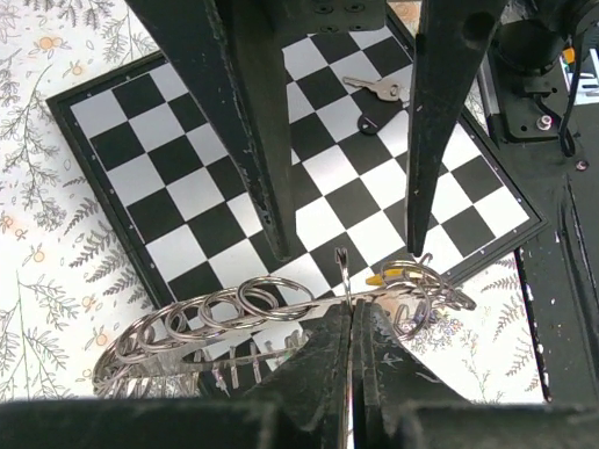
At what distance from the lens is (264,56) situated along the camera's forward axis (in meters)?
0.150

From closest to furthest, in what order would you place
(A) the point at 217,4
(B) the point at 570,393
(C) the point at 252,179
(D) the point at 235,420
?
(D) the point at 235,420 < (A) the point at 217,4 < (C) the point at 252,179 < (B) the point at 570,393

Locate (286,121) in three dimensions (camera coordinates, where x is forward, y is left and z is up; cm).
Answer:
(17.3, 0.4, 3.5)

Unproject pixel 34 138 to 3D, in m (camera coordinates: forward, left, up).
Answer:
(0.469, 0.227, 0.073)

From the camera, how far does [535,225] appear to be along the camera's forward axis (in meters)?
0.407

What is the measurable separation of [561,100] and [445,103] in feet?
1.338

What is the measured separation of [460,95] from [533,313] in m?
0.337

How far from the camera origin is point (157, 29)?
4.69 inches

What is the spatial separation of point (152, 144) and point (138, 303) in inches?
5.22

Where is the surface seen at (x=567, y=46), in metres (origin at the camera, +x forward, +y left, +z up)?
(0.502, -0.283, 0.188)

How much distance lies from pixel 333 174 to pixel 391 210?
5.8 cm

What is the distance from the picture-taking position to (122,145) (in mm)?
441

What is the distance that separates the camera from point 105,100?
0.457 m

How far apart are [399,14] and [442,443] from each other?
1.748 ft

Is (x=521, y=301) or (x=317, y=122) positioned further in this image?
(x=317, y=122)

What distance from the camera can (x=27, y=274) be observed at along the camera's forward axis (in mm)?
428

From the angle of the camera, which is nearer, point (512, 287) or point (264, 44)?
point (264, 44)

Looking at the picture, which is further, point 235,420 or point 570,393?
point 570,393

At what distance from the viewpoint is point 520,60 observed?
457mm

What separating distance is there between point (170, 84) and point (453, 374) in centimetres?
34.7

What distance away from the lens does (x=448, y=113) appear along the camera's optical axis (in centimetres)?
12.8

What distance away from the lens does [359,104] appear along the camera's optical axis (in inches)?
17.71

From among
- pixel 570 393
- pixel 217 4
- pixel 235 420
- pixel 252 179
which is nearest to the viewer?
pixel 235 420
